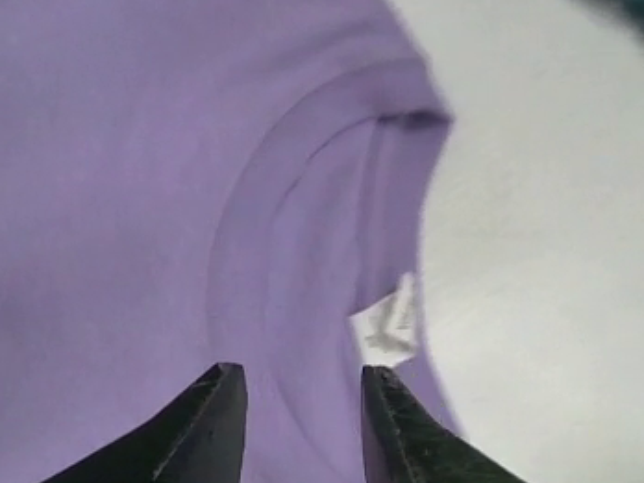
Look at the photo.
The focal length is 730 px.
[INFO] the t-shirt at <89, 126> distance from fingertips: 14.3 cm
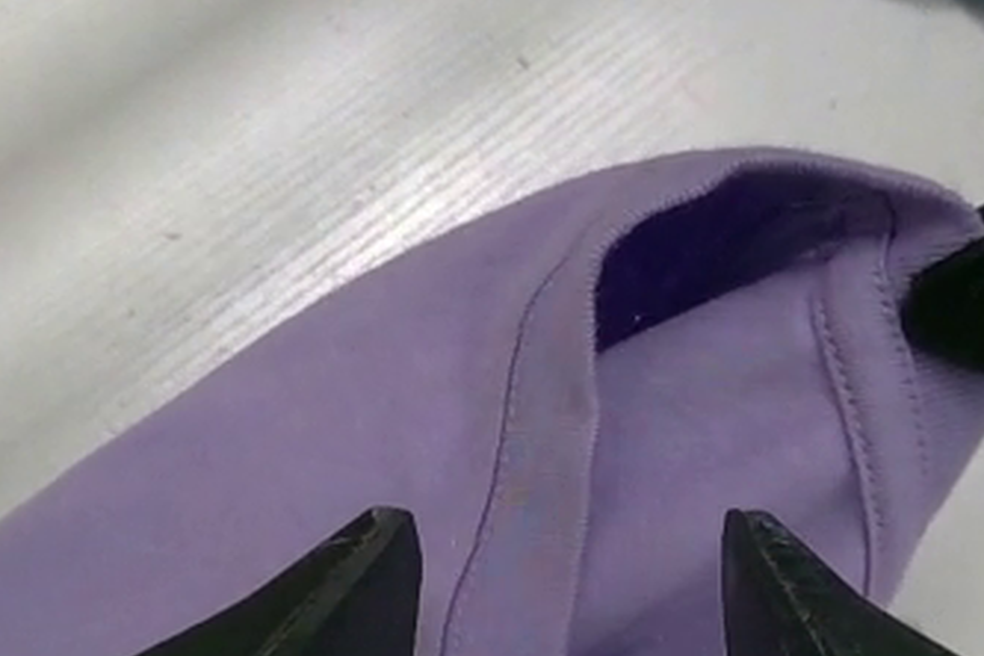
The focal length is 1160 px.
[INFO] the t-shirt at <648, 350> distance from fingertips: 3.4 cm
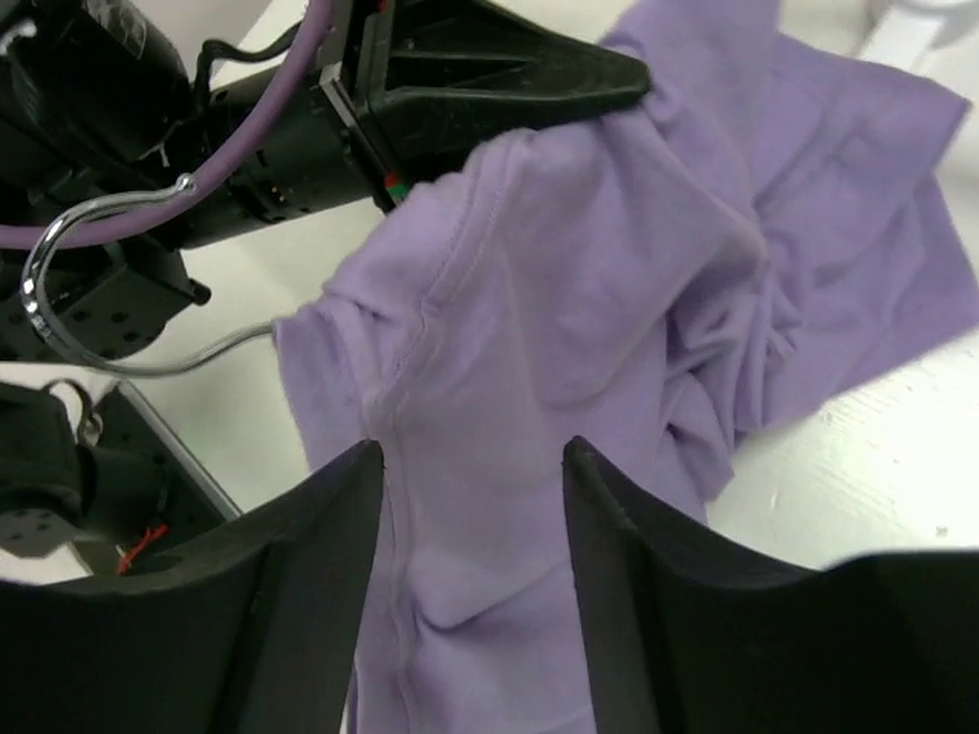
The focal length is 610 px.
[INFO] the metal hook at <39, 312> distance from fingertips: 18.7 cm
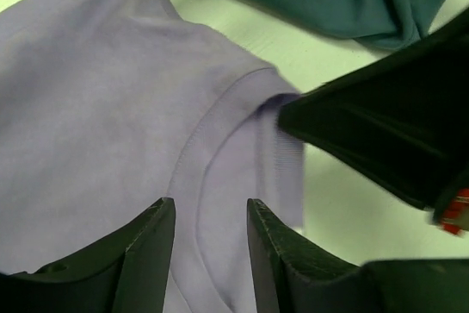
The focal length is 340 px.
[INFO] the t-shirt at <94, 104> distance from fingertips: 11.9 cm
